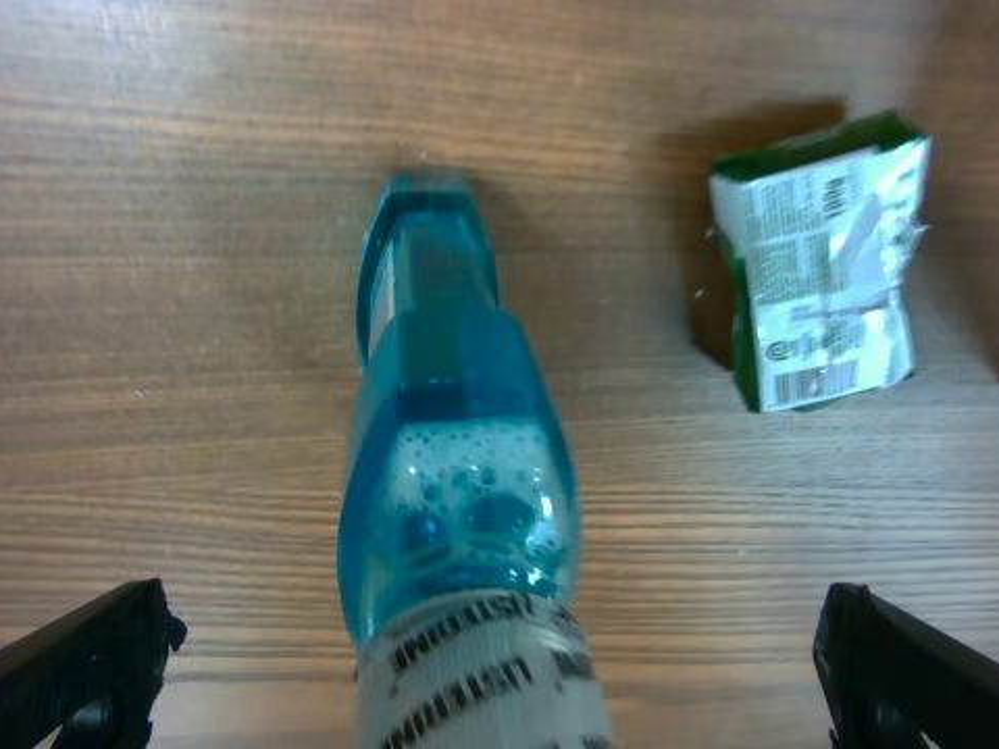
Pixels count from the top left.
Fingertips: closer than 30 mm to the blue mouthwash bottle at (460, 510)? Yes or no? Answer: Yes
